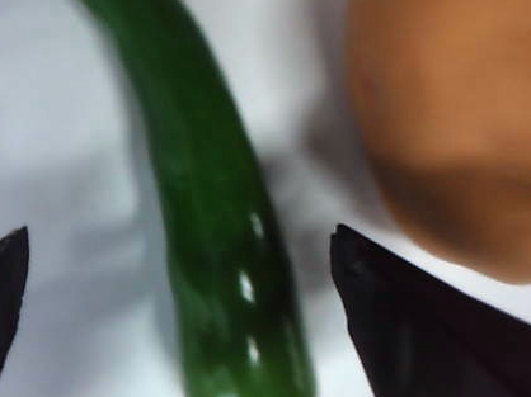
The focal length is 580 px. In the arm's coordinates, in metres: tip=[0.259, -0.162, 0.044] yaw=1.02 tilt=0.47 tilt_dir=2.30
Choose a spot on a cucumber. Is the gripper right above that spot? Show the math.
Cucumber: pixel (197, 193)
Going straight down, the gripper lands at: (180, 246)
Gap right in the image ~ 0.003 m
Gap up in the image ~ 0.012 m
Image right, in the arm's axes = (cos(yaw), sin(yaw)) = (cos(1.02), sin(1.02)) = (0.523, 0.852)
Image up, in the arm's axes = (-sin(yaw), cos(yaw)) = (-0.852, 0.523)
Move = gap right * image right + gap up * image up = 0.003 * (0.523, 0.852) + 0.012 * (-0.852, 0.523) = (-0.009, 0.009) m
Target = tip + move = (0.259, -0.162) + (-0.009, 0.009) = (0.250, -0.153) m
Distance to move = sqrt((-0.009)**2 + 0.009**2) = 0.013 m
Lined up (within 0.02 m)? 0.013 < 0.02, so yes
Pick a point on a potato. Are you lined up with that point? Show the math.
Potato: pixel (470, 72)
Going straight down, the gripper lands at: (180, 246)
Gap right in the image ~ 0.052 m
Gap up in the image ~ 0.036 m
Image right, in the arm's axes = (cos(yaw), sin(yaw)) = (cos(1.02), sin(1.02)) = (0.523, 0.852)
Image up, in the arm's axes = (-sin(yaw), cos(yaw)) = (-0.852, 0.523)
Move = gap right * image right + gap up * image up = 0.052 * (0.523, 0.852) + 0.036 * (-0.852, 0.523) = (-0.003, 0.063) m
Target = tip + move = (0.259, -0.162) + (-0.003, 0.063) = (0.256, -0.099) m
Distance to move = sqrt((-0.003)**2 + 0.063**2) = 0.063 m
Lined up (within 0.02 m)? 0.063 >= 0.02, so no
